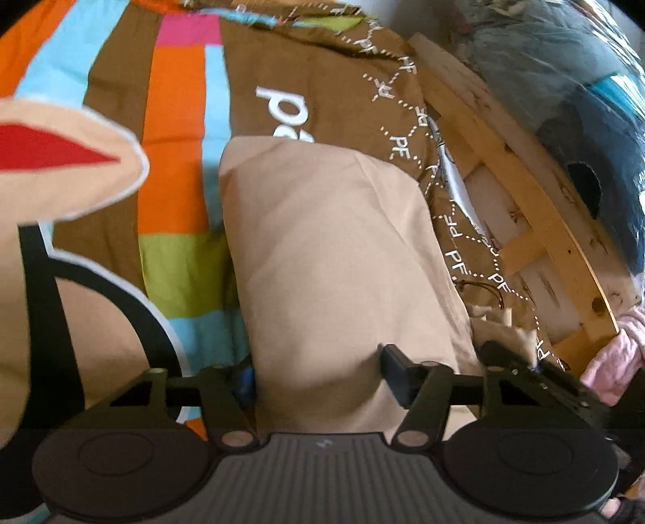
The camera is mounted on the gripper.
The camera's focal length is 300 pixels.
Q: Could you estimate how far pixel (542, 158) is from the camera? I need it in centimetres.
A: 37.7 cm.
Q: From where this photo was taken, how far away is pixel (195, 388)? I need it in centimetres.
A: It's 8.5 cm away.
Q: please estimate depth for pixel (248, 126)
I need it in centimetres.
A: That's 26.7 cm.
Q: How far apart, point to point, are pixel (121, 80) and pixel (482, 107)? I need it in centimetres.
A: ~55.4 cm
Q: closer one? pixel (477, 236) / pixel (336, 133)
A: Pixel (336, 133) is closer.
